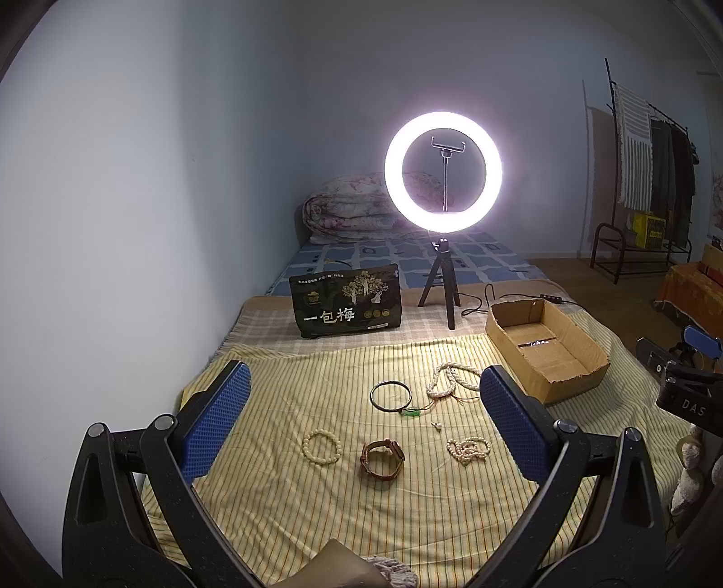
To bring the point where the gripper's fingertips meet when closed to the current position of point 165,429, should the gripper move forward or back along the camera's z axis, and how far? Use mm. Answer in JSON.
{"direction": "back", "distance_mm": 70}

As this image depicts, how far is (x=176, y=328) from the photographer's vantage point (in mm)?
445

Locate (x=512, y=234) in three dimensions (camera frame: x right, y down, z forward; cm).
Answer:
(112.5, -37.9, 184.7)

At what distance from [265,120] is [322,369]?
92.5cm

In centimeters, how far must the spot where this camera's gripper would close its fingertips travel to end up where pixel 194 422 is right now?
8.2

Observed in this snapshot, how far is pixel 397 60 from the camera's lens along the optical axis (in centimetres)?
135.6

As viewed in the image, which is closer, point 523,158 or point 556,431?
point 556,431

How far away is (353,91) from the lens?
1.46 meters

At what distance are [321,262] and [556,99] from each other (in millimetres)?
2094

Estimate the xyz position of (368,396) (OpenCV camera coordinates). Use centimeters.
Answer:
(1.3, 18.7, 44.4)

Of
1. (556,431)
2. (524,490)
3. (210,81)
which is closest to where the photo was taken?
(556,431)

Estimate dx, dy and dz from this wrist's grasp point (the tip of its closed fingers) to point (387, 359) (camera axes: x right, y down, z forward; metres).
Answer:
(0.051, 0.108, 0.396)

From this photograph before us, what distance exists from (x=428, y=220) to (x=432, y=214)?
1.6 cm

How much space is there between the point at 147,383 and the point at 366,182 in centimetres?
120.5

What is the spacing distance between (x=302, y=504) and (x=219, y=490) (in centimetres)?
12.0

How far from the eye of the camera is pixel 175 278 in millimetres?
450

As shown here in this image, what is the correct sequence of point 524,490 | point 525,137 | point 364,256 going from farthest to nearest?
point 525,137 > point 364,256 > point 524,490

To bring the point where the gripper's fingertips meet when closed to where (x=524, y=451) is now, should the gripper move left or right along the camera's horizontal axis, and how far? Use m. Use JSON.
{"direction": "right", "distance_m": 0.052}

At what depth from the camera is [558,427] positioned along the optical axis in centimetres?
6.1

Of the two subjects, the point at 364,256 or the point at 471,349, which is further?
the point at 364,256

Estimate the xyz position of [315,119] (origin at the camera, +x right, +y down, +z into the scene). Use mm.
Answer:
(-291, -1056, 1538)

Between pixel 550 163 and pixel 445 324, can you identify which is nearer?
pixel 445 324

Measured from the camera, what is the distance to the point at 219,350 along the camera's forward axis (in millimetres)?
566

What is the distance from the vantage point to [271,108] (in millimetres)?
935

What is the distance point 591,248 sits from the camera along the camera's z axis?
1825 mm

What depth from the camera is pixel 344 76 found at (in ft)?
4.63

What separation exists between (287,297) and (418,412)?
53.1 centimetres
